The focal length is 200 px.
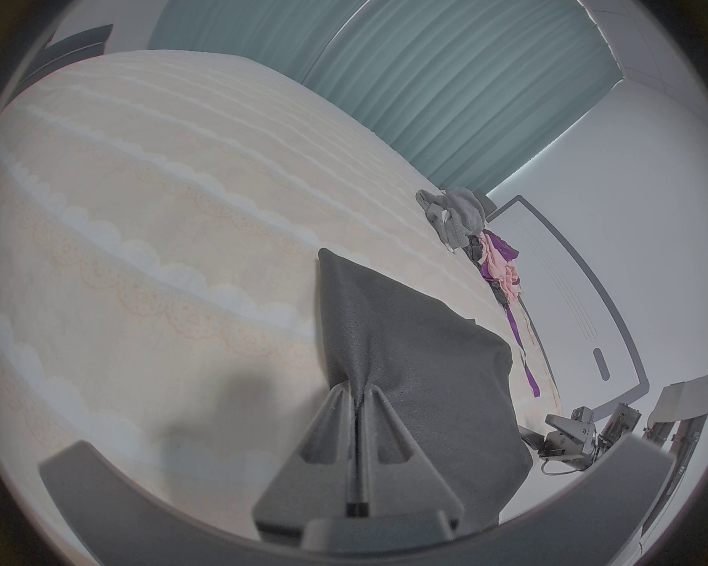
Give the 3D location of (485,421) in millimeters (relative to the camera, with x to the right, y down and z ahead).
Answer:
(133, 140, 150)

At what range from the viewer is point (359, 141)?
0.52 metres

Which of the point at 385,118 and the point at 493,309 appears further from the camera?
the point at 385,118

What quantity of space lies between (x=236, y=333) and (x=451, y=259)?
40.6cm

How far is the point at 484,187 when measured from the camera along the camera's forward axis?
4.845ft

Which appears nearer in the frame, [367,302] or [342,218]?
[367,302]

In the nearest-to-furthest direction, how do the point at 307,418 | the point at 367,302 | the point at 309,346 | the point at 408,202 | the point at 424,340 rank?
1. the point at 307,418
2. the point at 309,346
3. the point at 367,302
4. the point at 424,340
5. the point at 408,202

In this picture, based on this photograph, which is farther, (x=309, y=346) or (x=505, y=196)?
(x=505, y=196)

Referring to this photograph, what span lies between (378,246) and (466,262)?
15.52 inches

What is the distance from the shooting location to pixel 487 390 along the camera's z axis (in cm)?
17.8

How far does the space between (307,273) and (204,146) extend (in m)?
0.16

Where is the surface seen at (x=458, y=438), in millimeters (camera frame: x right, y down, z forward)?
(85, 126, 122)

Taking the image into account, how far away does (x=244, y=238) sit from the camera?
0.389 ft

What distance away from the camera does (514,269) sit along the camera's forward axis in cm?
54.9

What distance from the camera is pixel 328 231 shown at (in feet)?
0.58

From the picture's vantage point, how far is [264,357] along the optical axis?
0.298 ft

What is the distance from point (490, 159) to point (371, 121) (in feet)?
3.31

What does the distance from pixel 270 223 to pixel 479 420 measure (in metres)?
0.26

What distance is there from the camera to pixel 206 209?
11.0 cm

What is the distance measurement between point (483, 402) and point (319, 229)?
24.0 centimetres

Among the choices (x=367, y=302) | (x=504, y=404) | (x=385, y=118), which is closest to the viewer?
(x=367, y=302)

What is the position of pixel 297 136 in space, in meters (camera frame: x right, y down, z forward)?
(-0.089, -0.232, 0.263)

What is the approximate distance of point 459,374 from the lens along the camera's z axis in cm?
16.7
